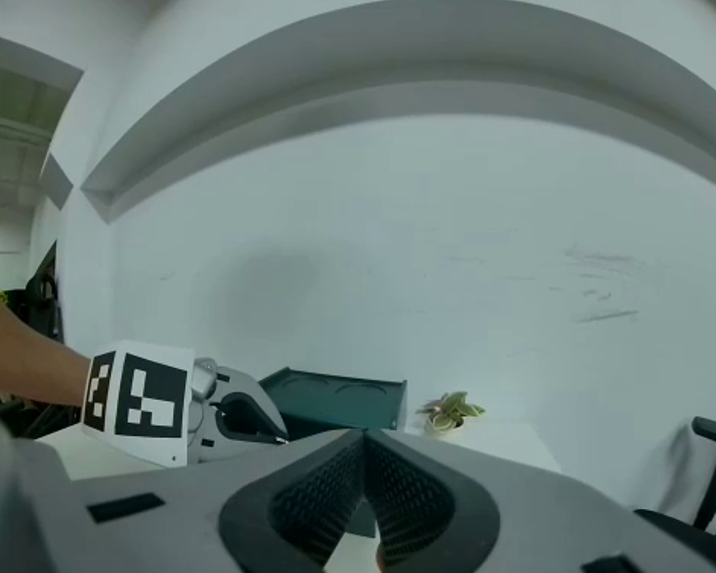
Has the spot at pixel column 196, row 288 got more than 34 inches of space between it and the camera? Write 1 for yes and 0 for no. 0
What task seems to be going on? Someone seems to be using hand-held grippers to handle things on a white table.
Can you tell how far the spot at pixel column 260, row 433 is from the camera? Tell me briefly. The depth is 8.7 inches.
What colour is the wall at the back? White
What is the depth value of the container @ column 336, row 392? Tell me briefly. Maybe 13.6 inches.
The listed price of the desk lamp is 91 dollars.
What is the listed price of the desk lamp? 91 dollars
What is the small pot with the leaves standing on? A white table
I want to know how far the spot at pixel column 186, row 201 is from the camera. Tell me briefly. Looks like 21.6 inches.
